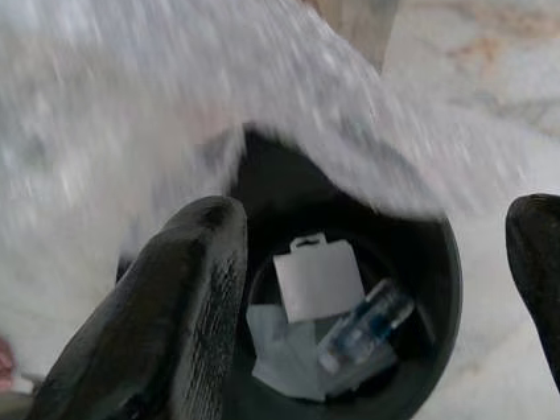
Question: To pick up the white card, how wide is it across (millimetres)?
Answer: 102 mm.

Question: Check which of the bin and the white card is farther from the camera.
Answer: The white card.

